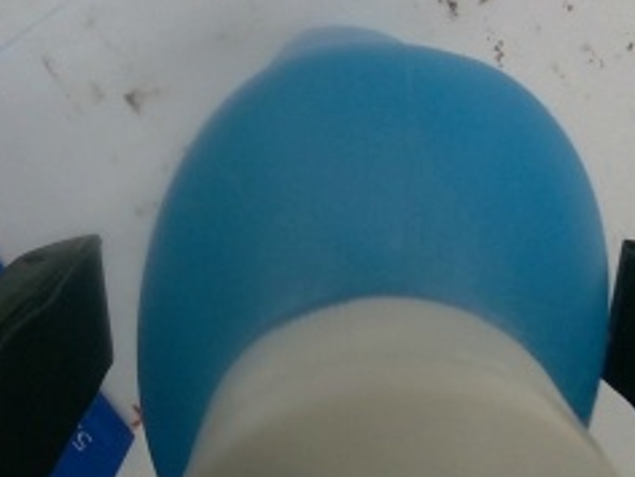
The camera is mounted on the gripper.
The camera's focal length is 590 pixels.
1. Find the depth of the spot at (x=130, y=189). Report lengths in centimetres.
Approximately 22.3 centimetres
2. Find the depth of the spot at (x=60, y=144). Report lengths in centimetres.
Approximately 21.7 centimetres
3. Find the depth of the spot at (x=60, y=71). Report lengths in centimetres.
Approximately 20.8 centimetres
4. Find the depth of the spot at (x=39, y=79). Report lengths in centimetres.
Approximately 20.9 centimetres
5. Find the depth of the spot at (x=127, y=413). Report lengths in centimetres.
Approximately 25.5 centimetres
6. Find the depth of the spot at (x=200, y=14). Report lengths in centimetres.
Approximately 20.2 centimetres
